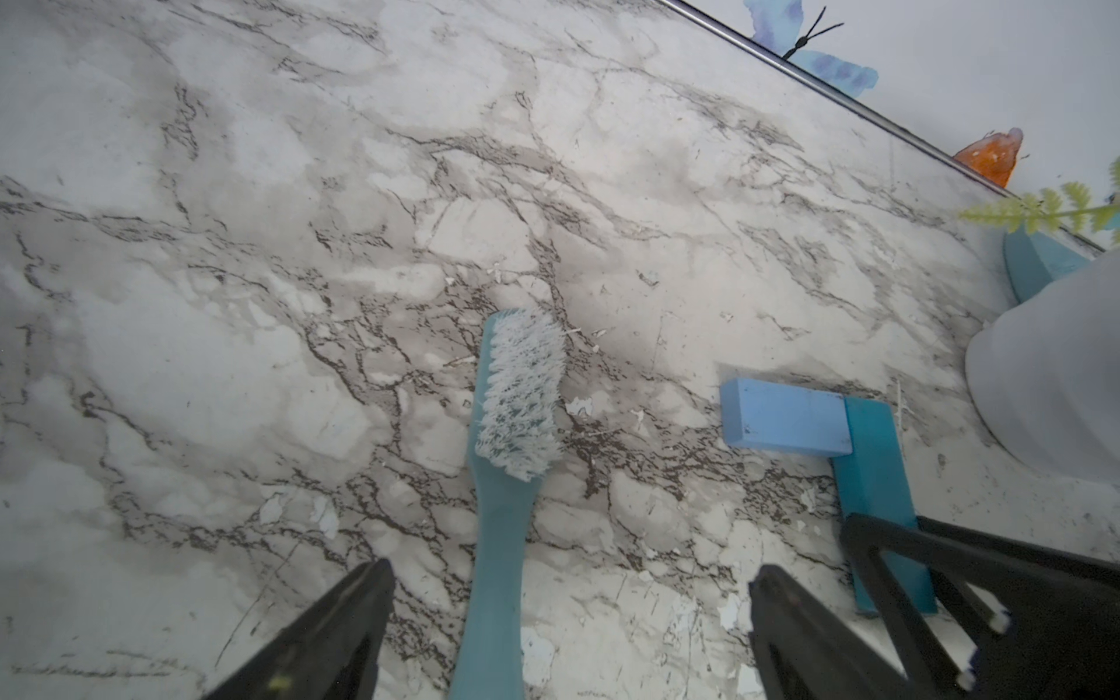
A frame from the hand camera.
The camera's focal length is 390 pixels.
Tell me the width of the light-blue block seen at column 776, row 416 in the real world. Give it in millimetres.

I'd estimate 31 millimetres.

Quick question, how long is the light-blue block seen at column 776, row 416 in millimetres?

About 63 millimetres.

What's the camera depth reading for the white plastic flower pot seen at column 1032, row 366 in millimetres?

Depth: 209 millimetres.

